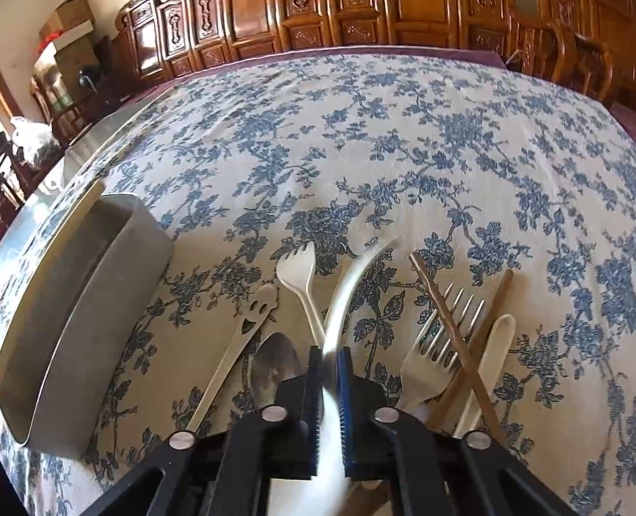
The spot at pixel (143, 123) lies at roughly 48 cm from the camera.
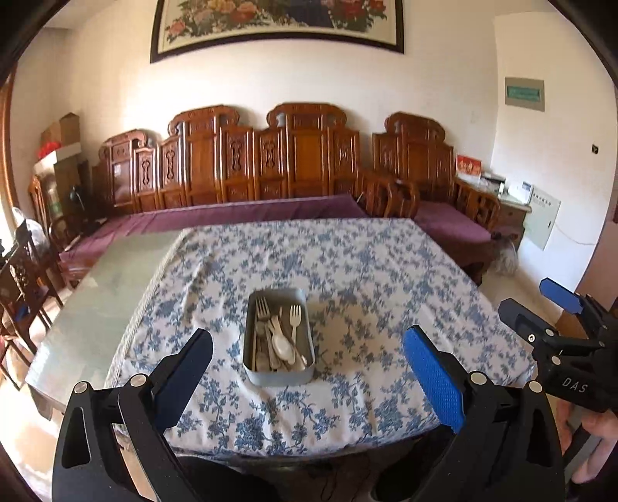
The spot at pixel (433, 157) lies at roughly 149 cm from the camera.
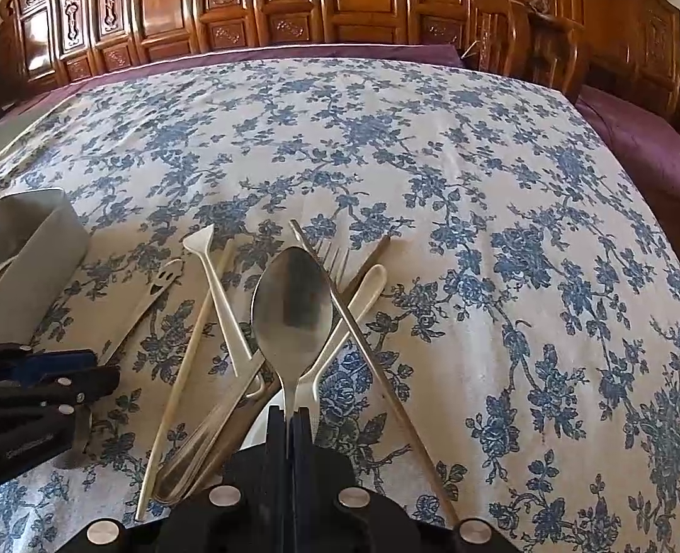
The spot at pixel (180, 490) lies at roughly 15 cm from the camera.
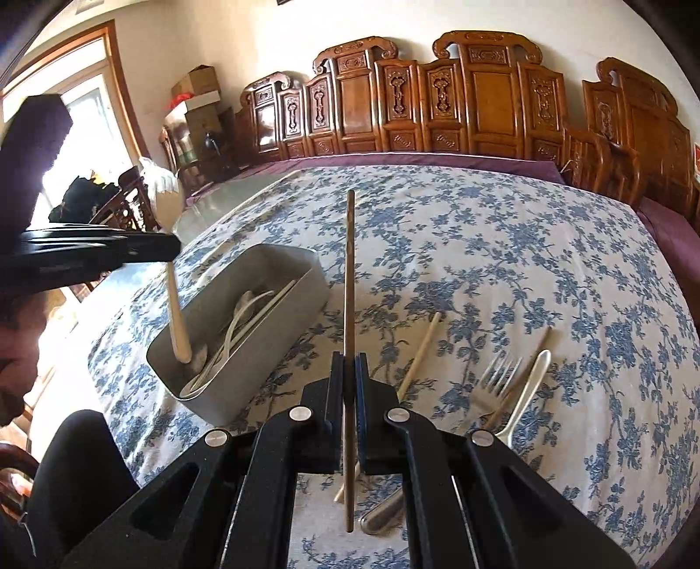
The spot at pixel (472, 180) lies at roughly 50 cm from the camera.
